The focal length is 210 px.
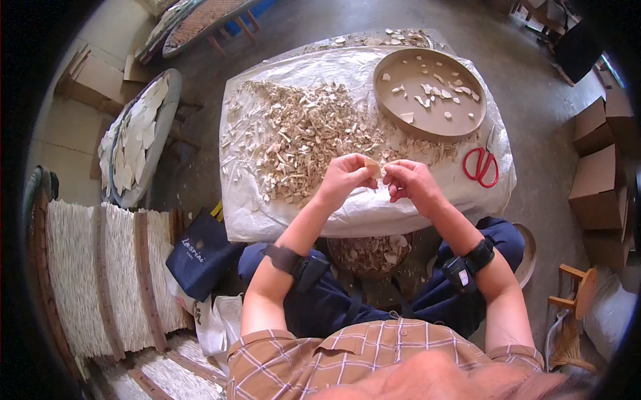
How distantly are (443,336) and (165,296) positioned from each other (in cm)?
127.0

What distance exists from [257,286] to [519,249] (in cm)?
48.8

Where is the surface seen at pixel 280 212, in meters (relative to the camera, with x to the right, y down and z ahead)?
(-0.136, 0.000, 0.495)

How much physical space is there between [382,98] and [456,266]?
41.3cm

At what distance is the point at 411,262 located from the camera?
0.715 metres

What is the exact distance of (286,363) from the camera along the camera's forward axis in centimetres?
20.7

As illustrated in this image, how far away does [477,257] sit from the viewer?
0.857 ft

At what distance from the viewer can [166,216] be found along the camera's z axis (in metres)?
0.874

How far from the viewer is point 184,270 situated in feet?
2.242

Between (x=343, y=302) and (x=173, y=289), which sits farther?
(x=173, y=289)

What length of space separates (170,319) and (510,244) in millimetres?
1479

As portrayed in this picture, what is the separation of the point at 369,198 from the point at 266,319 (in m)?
0.323

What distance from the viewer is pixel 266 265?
31.3 centimetres

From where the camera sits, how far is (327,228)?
1.542 feet

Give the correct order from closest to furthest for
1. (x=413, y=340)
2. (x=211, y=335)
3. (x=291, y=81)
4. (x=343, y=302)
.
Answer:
(x=413, y=340)
(x=343, y=302)
(x=291, y=81)
(x=211, y=335)

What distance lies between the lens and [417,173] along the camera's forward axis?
0.302m

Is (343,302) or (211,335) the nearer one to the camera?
(343,302)

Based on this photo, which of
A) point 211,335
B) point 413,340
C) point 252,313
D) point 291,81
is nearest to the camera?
point 413,340

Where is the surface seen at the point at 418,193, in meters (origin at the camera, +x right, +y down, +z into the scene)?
(0.127, -0.028, 0.296)

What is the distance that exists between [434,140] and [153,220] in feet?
4.260

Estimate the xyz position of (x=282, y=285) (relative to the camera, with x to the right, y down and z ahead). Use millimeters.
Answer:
(-87, 121, 316)

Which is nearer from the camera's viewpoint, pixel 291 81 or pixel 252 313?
pixel 252 313

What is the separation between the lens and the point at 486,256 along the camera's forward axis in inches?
10.06
